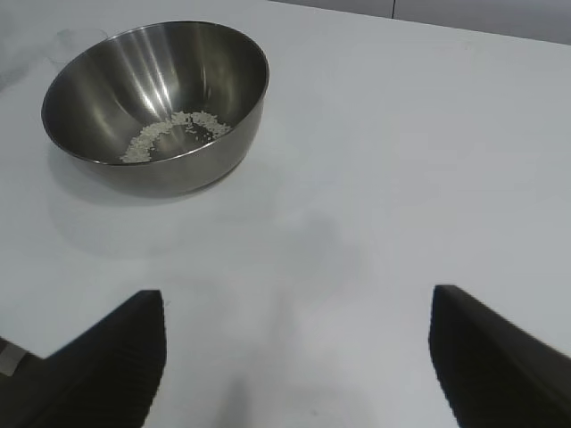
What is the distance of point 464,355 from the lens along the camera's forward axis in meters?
0.101

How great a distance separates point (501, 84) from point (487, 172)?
6.34 inches

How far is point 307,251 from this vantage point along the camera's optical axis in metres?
0.401

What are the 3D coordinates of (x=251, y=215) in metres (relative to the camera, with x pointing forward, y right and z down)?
(0.430, -0.035, 0.011)

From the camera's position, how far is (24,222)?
0.429 meters

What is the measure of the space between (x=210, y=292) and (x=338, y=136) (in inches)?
8.94

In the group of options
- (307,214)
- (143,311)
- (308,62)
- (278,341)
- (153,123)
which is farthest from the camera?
(308,62)

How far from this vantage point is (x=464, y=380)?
0.334 feet

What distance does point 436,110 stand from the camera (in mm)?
528

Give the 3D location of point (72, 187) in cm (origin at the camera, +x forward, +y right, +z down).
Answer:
(45.7, -21.4, -1.6)

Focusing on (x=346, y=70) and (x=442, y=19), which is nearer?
(x=346, y=70)

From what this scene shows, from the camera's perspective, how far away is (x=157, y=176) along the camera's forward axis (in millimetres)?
385

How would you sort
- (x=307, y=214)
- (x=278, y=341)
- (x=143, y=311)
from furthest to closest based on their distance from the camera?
1. (x=307, y=214)
2. (x=278, y=341)
3. (x=143, y=311)

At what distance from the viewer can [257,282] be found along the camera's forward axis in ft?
1.254

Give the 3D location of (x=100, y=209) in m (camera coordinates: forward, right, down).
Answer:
(0.438, -0.179, 0.005)

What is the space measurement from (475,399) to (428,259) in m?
0.307

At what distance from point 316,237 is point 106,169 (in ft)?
0.610

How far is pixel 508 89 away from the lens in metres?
0.551

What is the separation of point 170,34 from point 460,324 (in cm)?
47.8

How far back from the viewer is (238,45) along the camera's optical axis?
487mm

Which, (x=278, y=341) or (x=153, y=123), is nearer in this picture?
(x=278, y=341)

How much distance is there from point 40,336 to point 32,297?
1.53 inches
